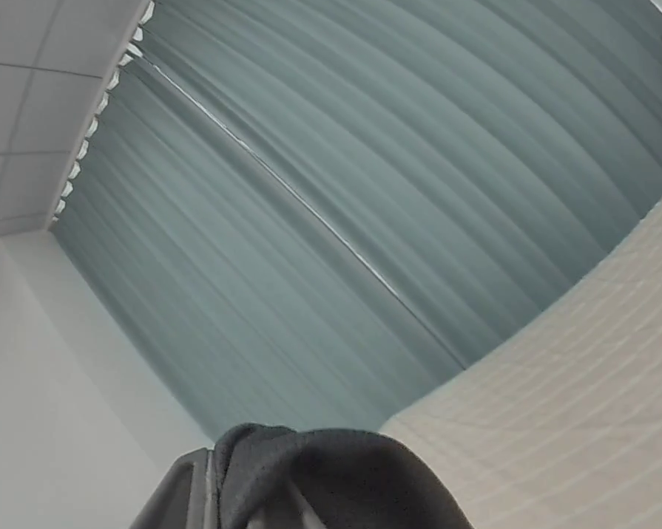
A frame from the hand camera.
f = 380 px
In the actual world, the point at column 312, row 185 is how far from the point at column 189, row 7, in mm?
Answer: approximately 1243 millimetres
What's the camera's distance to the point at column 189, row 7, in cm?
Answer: approximately 177.9 centimetres
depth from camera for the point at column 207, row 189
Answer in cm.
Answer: approximately 200.2 centimetres
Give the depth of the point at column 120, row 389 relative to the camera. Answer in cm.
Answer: approximately 216.8 centimetres
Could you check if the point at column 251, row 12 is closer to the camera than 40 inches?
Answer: no
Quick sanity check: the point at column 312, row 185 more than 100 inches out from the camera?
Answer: no
